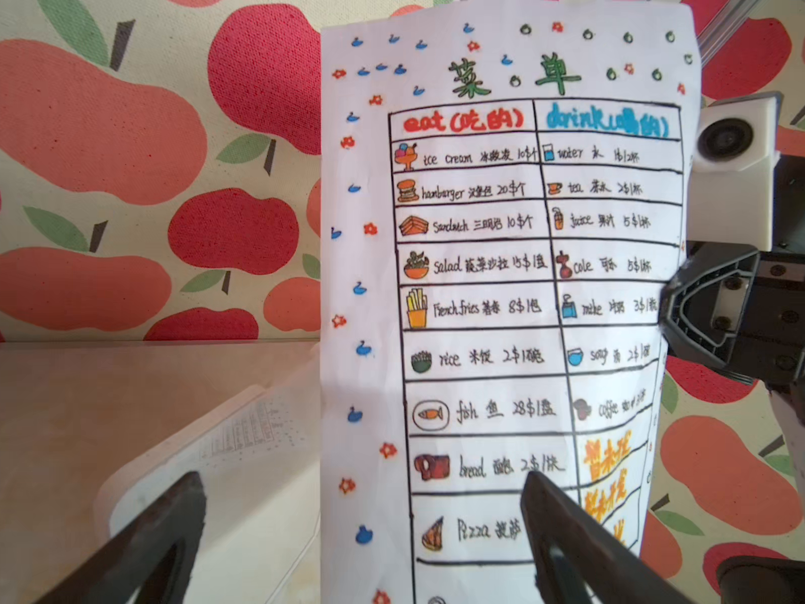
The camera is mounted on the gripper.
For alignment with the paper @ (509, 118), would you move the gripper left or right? right
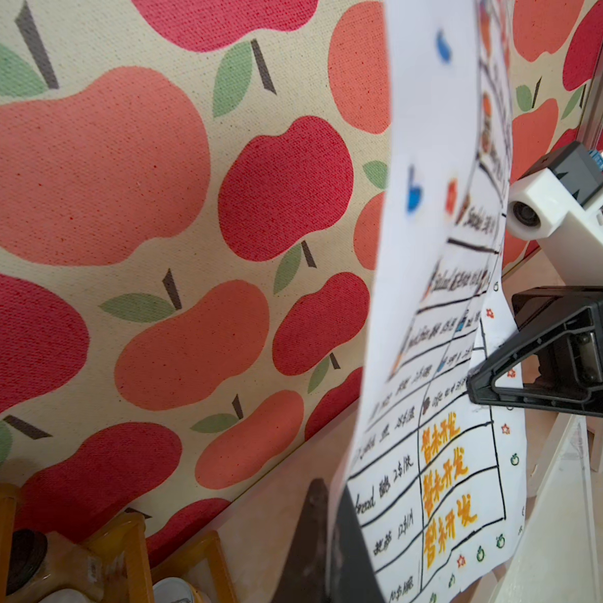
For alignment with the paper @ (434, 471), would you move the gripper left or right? right
